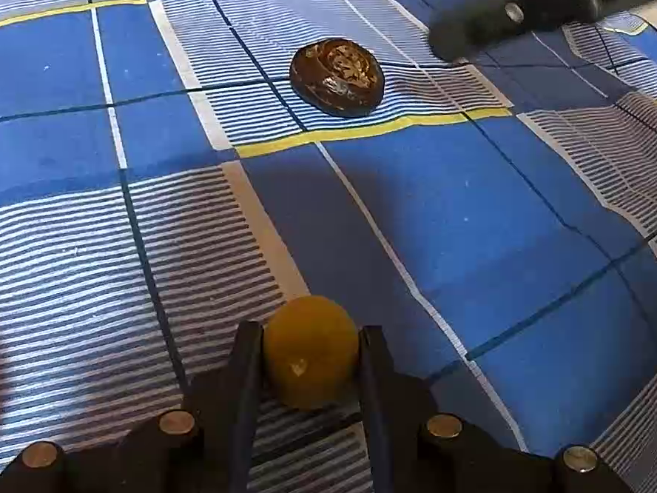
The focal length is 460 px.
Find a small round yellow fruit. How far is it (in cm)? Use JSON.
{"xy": [312, 341], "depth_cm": 10.9}
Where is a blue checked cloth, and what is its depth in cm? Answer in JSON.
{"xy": [107, 171], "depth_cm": 15.9}
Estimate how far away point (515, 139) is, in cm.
22.4
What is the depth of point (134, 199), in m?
0.153
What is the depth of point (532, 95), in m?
0.264
